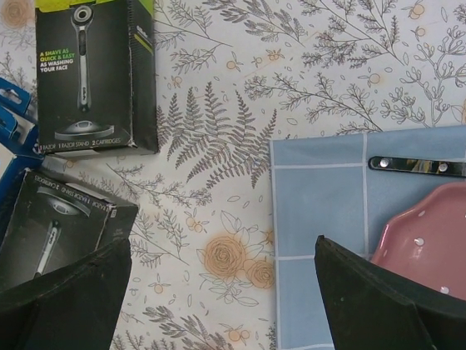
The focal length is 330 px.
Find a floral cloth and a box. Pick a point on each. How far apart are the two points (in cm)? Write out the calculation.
Floral cloth: pixel (254, 71), depth: about 31.7 cm
Box: pixel (95, 47), depth: about 29.3 cm
Offset in the image plane: about 14.6 cm
Depth offset = 31.7 - 29.3 = 2.4 cm
Distance = sqrt(offset in the image plane^2 + depth offset^2) = sqrt(14.6^2 + 2.4^2) = 14.8 cm
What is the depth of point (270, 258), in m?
0.313
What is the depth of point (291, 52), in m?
0.310
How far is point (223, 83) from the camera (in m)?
0.323
